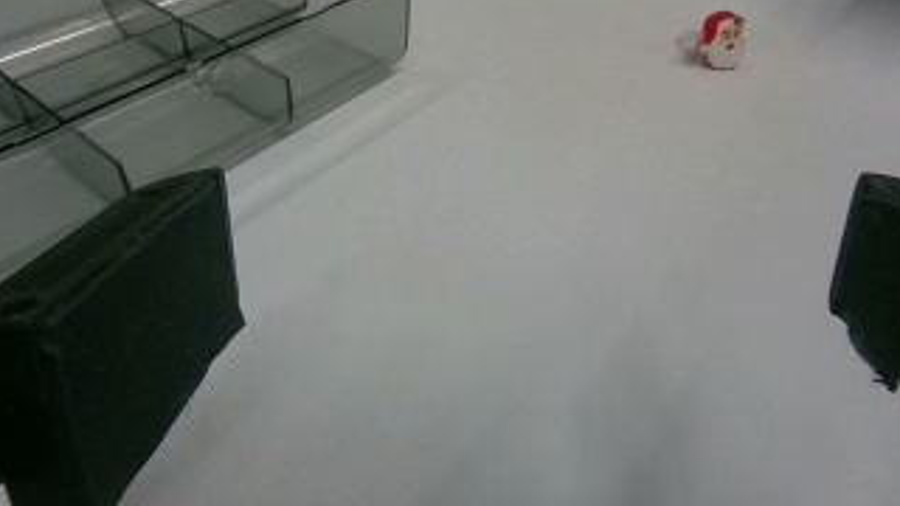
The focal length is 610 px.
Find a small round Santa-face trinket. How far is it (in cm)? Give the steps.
Pixel: (721, 35)
Edge pixels: (720, 12), (720, 68)
Apparent span = 68 - 12 = 56 px
Real span ≈ 2.5 cm
Depth = focal length × real span / apparent span = 610 × 2.5 / 56 = 27.2 cm
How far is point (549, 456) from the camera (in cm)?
14.3
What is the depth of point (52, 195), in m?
0.155
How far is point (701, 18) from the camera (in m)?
0.324
